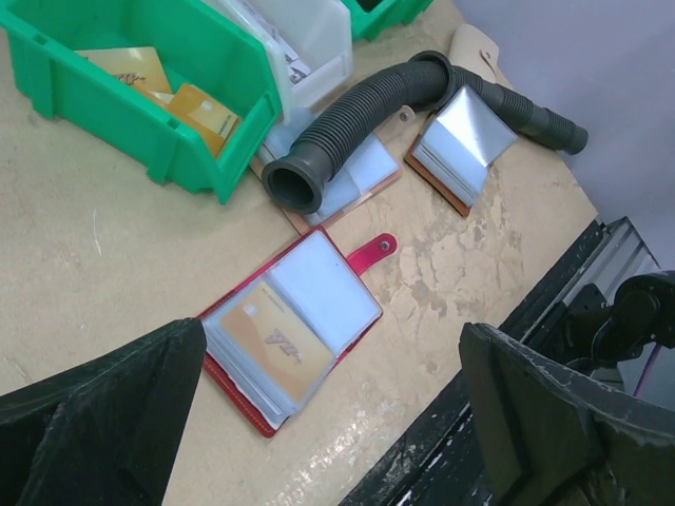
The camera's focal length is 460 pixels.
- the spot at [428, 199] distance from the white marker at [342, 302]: White marker not visible
- estimated 3D distance, the spot at [660, 263] to the spot at [597, 320]: 32cm
